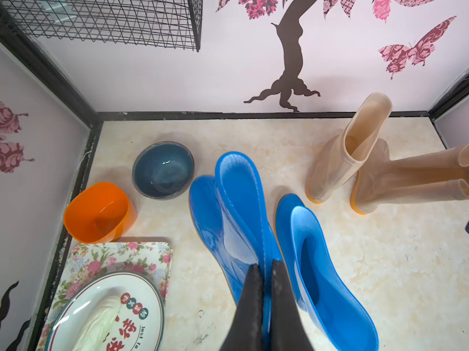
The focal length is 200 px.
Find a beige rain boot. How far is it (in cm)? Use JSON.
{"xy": [343, 155], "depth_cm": 33.7}
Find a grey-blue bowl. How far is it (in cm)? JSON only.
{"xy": [162, 175], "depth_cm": 53.0}
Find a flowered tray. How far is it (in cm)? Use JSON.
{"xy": [146, 258], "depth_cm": 45.9}
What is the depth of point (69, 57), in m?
0.469
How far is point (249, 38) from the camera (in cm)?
48.9
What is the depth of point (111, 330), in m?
0.395
